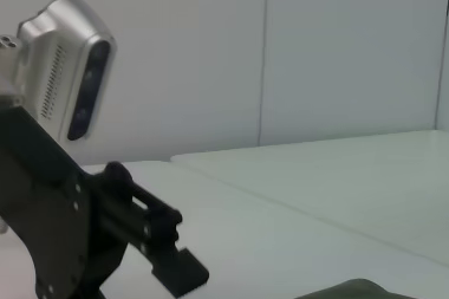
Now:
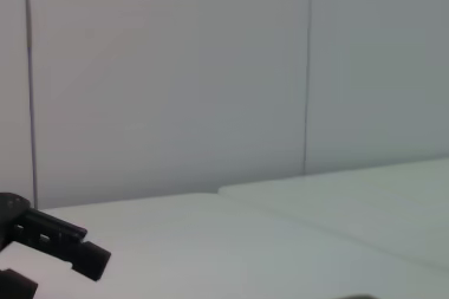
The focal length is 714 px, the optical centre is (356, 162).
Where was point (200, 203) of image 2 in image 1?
[151, 171]
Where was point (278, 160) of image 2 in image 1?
[232, 130]
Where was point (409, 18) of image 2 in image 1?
out of view
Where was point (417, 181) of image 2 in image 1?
[370, 155]
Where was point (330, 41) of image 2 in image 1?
[287, 13]
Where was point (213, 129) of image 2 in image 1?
[167, 97]
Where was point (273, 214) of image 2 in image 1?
[224, 184]
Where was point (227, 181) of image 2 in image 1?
[180, 149]
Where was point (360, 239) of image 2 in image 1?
[309, 210]
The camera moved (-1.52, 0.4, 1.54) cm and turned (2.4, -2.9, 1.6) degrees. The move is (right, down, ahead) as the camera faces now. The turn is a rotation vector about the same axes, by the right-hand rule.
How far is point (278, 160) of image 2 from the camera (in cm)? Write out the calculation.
In image 1: (232, 130)
Lens distortion: small
Corrected for the turn = (232, 130) rotated by (-2.4, 2.9, -1.6) degrees = (269, 163)
Shift in x = 269 − 278 = -9 px, too small to triangulate
Depth ≈ 106.3 cm
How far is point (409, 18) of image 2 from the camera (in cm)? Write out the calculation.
In image 1: out of view, so can't triangulate
Depth ≈ 117.8 cm
